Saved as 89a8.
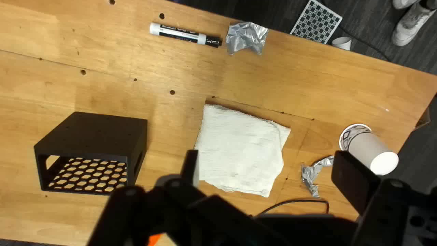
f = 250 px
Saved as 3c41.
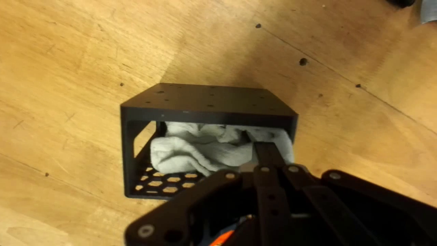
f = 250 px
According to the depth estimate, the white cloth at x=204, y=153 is 8.9 in from the camera.
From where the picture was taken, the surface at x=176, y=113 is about 7.3 in away.
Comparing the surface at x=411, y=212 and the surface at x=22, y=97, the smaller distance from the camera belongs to the surface at x=411, y=212.
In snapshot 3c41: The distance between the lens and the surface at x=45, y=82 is 12.2 in.
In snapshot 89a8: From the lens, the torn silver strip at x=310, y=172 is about 22.2 in away.
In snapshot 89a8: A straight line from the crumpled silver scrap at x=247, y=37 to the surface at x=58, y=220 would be 22.8 in long.
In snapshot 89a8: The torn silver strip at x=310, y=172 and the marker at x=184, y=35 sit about 15.6 in from each other.
